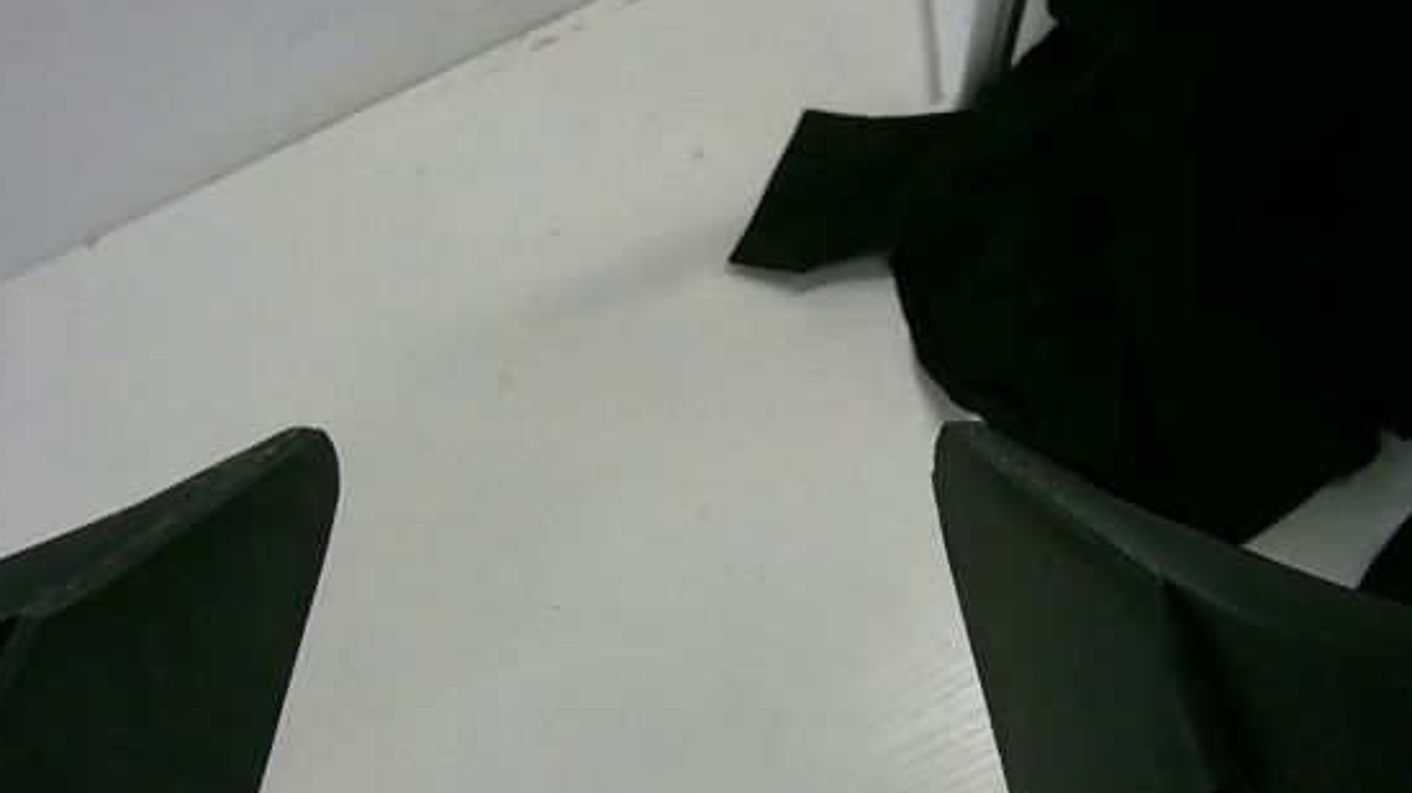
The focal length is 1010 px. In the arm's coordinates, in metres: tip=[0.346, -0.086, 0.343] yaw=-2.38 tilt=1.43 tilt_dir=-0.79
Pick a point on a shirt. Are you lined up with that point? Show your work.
Shirt: pixel (1228, 165)
Going straight down, the gripper lands at: (782, 769)
Error right in the picture ≈ 0.239 m
Error up in the picture ≈ 0.257 m
Picture right, in the arm's axes = (cos(yaw), sin(yaw)) = (cos(-2.38), sin(-2.38)) = (-0.724, -0.690)
Picture up, in the arm's axes = (-sin(yaw), cos(yaw)) = (0.690, -0.724)
Move = error right × picture right + error up × picture up = 0.239 × (-0.724, -0.690) + 0.257 × (0.690, -0.724) = (0.004, -0.351) m
Goal = tip + move = (0.346, -0.086) + (0.004, -0.351) = (0.350, -0.437) m
Distance to move = √(0.004² + (-0.351)²) = 0.351 m
Lined up (within 0.02 m)? 0.351 ≥ 0.02, so no
